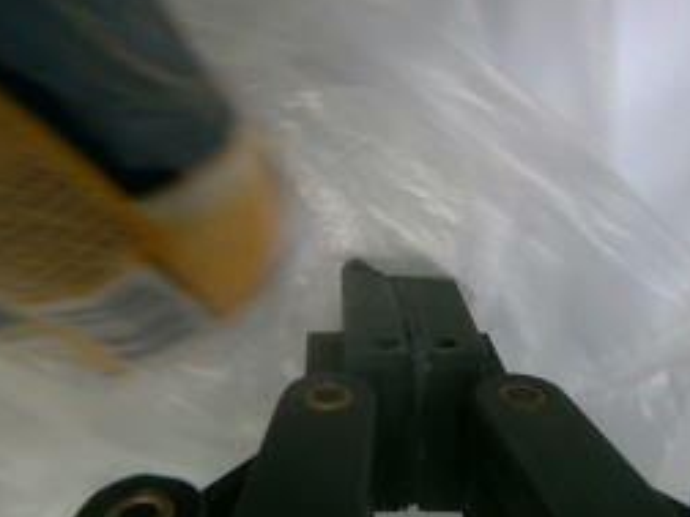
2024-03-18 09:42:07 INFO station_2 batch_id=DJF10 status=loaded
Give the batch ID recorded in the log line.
The batch ID is DJF10.
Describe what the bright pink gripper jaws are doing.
The gripper jaws are black, not bright pink, and they are closed together.
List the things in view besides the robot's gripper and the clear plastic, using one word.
package
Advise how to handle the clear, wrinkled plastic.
Pinch a fold and lift gently.
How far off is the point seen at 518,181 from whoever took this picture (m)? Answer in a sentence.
The point seen at 518,181 lies at roughly 0.128m from the camera.
